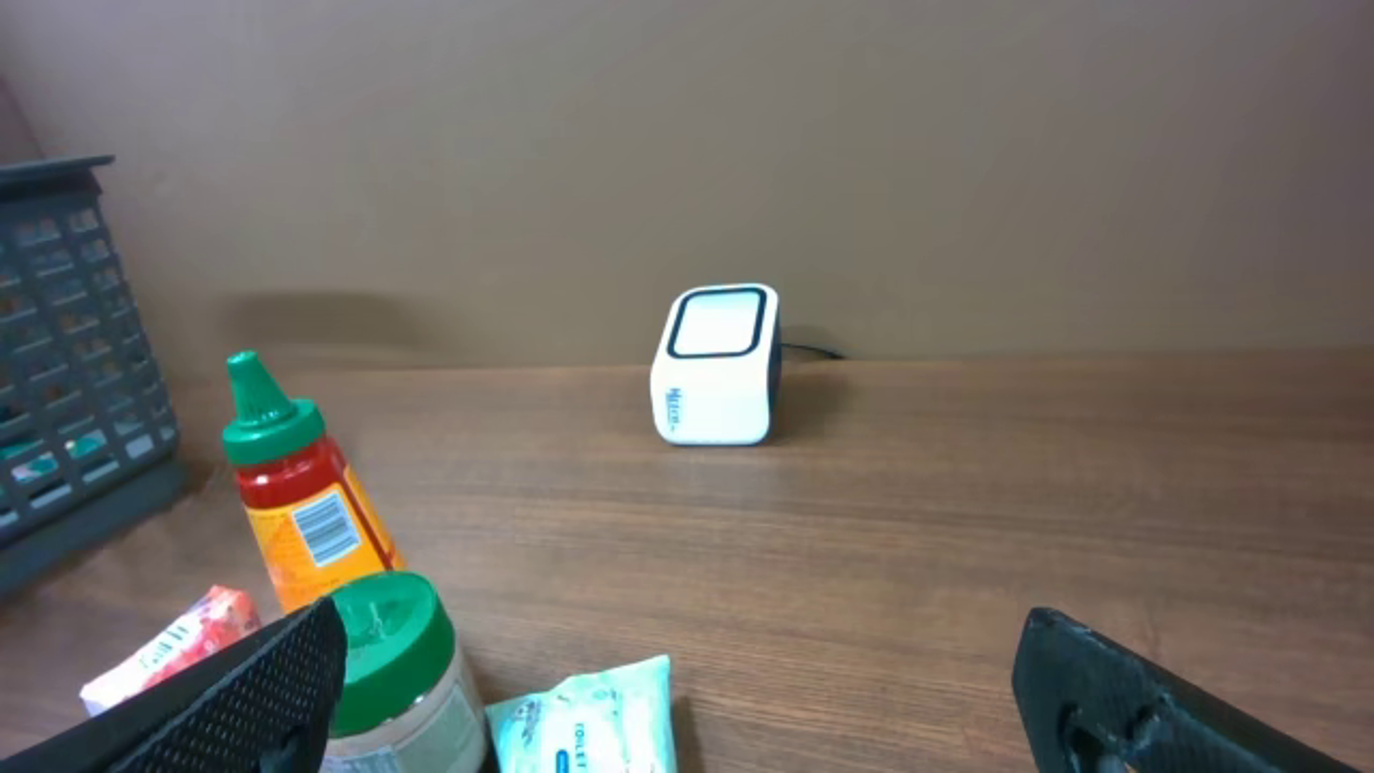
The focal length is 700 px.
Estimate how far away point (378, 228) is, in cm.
72.8
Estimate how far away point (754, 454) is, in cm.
50.5
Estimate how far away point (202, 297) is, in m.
0.858
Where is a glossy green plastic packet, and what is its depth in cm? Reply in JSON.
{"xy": [593, 726], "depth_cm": 27.0}
